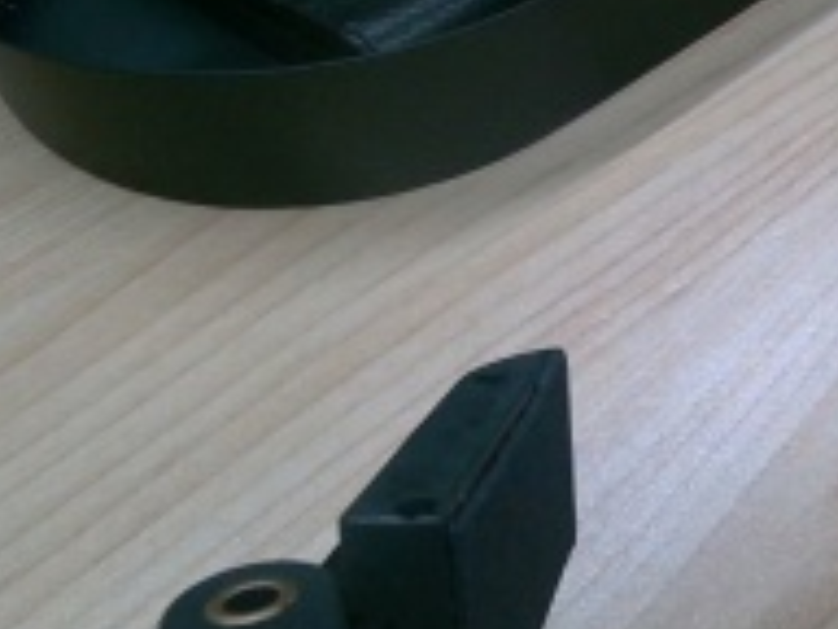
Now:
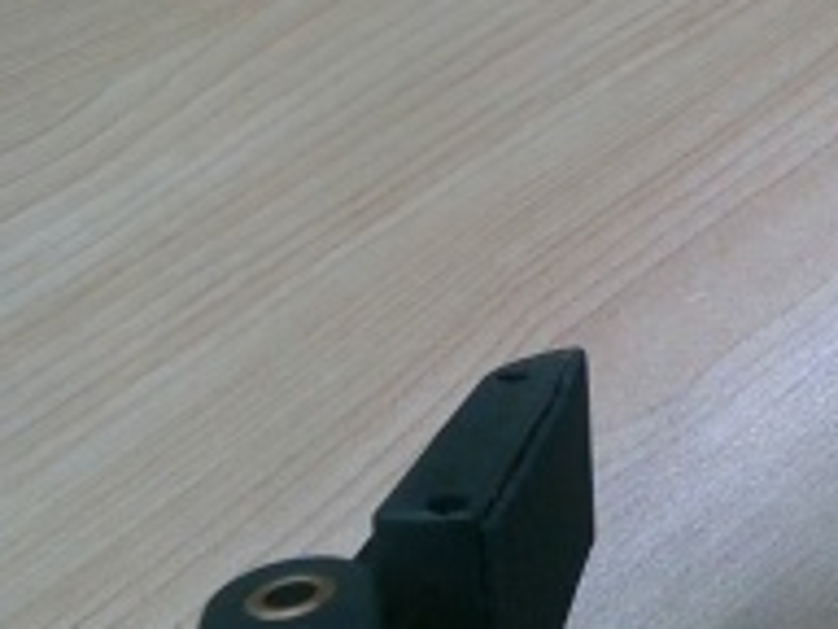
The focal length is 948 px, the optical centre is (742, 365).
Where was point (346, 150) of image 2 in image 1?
out of view
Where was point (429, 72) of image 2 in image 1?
[50, 548]
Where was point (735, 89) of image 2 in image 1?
hidden
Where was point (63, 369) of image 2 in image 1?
out of view
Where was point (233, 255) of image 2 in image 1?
out of view
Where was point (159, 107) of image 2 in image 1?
out of view
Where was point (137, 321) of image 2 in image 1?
out of view
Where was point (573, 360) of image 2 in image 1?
on the gripper
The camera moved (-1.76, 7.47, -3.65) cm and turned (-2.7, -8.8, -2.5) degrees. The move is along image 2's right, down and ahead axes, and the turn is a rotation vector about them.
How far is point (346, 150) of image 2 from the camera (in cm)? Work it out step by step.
In image 1: out of view, so can't triangulate
Estimated depth ≈ 17.8 cm
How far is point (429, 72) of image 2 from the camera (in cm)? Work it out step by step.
In image 1: (50, 548)
Lens distortion: small
With the camera's turn undone = (50, 548) rotated by (2.7, 8.8, 2.5) degrees = (250, 463)
Parallax in y = 463 − 72 = 391 px
Pixels from centre = 463 − 365 = 98 px
Depth = (focal length × move down − pixels from centre × move ahead) ÷ parallax = (948 × 7.47 − 98 × (-3.65)) ÷ 391 = (7081.56 − (-357.7)) ÷ 391 = 7439.26 ÷ 391 = 19.0 cm
